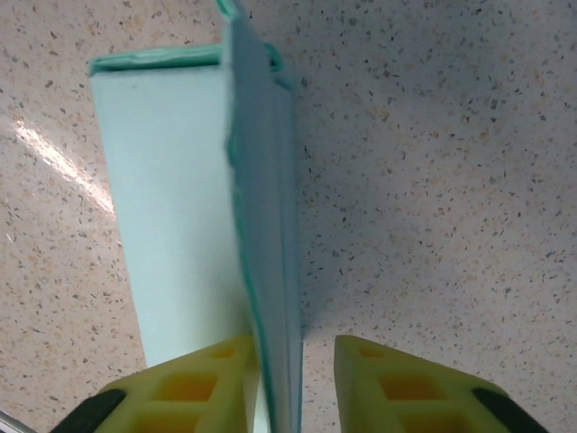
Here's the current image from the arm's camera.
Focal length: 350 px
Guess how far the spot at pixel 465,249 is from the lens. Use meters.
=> 0.204
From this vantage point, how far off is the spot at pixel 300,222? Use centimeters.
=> 19.5
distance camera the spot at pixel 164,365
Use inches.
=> 2.8
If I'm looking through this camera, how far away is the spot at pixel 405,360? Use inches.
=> 2.9
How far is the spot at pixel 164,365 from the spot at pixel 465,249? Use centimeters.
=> 18.5
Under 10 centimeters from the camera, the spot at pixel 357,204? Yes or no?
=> no
